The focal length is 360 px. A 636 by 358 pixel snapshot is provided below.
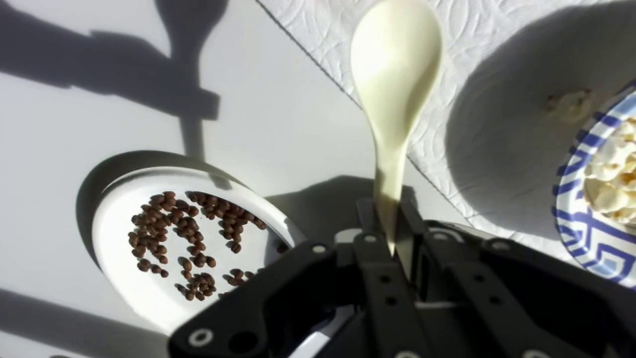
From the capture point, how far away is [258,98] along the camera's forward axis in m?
0.244

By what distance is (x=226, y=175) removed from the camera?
0.933 feet

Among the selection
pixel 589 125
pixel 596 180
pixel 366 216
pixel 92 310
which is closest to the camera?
pixel 366 216

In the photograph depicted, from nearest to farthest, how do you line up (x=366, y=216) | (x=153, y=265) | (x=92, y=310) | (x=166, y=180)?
(x=366, y=216) < (x=166, y=180) < (x=153, y=265) < (x=92, y=310)

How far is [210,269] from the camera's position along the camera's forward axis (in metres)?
0.343

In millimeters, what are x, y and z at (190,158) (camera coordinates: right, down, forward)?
(-101, -18, 282)

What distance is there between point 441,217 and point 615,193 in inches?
3.95

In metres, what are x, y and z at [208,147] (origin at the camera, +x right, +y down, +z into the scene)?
(-0.084, -0.025, 0.274)

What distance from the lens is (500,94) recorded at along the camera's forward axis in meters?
0.211

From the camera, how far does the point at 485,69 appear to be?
0.675ft

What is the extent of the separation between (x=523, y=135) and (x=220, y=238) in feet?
0.805

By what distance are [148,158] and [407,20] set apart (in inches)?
9.13

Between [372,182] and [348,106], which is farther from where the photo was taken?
[372,182]

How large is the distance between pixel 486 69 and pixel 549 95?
38 mm

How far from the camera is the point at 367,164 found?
0.830 ft

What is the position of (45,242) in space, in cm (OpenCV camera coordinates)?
(-28.4, 6.3, 37.7)

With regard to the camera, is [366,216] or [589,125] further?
[589,125]

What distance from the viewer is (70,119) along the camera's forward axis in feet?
0.941

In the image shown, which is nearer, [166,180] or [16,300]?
[166,180]

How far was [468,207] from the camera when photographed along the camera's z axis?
0.253 metres

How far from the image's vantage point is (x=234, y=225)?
1.003 ft

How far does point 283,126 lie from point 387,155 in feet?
0.375

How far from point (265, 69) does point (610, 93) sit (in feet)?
0.648
